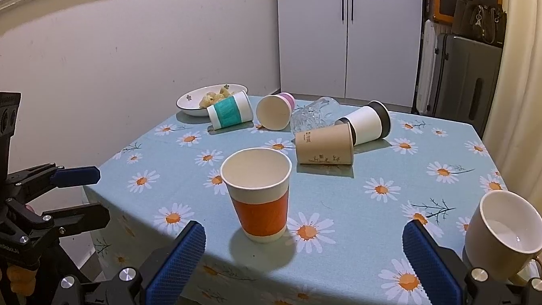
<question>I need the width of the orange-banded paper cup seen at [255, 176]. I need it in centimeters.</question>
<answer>6.0</answer>
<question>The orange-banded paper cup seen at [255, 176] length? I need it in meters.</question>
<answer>0.105</answer>
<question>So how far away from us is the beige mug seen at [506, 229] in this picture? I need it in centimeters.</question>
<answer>22.9</answer>
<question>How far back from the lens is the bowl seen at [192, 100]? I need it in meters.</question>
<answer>0.673</answer>
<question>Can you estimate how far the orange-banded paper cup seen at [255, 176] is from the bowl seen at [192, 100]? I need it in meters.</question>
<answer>0.516</answer>
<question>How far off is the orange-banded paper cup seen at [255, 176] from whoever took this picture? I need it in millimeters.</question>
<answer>279</answer>
